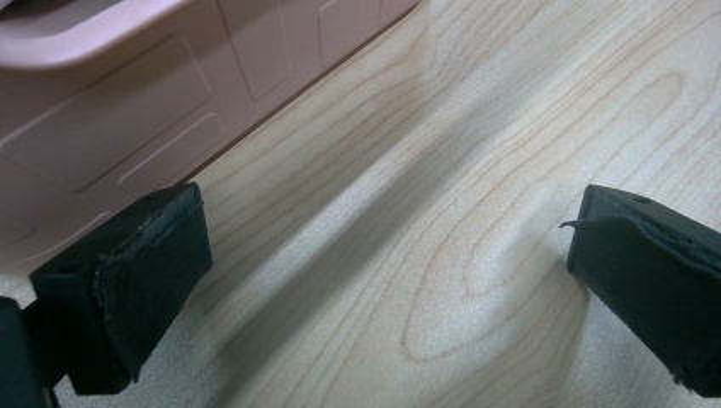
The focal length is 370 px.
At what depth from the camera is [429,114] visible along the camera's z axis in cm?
11.6

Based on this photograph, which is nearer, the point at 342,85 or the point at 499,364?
the point at 499,364

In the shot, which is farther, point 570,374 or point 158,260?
point 570,374

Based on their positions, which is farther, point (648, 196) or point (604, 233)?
point (648, 196)

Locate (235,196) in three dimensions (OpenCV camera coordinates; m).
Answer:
(-0.036, -0.002, 0.105)

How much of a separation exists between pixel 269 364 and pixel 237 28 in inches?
3.02

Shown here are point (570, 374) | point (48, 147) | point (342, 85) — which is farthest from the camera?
point (342, 85)

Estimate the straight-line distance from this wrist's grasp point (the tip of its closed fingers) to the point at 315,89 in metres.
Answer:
0.05

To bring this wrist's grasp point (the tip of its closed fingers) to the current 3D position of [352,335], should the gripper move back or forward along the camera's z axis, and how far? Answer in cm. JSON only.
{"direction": "back", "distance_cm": 2.1}

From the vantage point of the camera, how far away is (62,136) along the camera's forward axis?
6.7 cm

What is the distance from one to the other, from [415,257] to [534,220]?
0.04 meters

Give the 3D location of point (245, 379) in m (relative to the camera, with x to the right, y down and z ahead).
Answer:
(-0.027, 0.042, 0.087)

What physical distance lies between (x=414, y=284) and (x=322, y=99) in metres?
0.06

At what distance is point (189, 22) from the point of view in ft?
0.22

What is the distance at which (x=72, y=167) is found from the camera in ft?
0.24

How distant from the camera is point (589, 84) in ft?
0.40

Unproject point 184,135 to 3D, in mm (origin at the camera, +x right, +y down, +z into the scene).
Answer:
(-43, -17, 90)

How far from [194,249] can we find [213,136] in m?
0.03

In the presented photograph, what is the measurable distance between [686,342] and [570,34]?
11.0 centimetres

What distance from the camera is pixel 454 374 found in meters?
0.09

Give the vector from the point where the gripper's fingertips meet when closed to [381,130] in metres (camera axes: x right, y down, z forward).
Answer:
(-0.003, -0.025, 0.002)

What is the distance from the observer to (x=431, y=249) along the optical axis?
0.10 meters

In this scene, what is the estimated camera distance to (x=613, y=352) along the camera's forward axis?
0.09 meters

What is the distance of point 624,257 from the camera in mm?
70

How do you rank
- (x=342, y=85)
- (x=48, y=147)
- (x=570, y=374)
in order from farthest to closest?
(x=342, y=85)
(x=570, y=374)
(x=48, y=147)

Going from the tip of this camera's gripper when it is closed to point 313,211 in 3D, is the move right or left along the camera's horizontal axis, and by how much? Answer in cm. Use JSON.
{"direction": "left", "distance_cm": 2.3}

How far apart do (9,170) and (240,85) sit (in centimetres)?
4.8
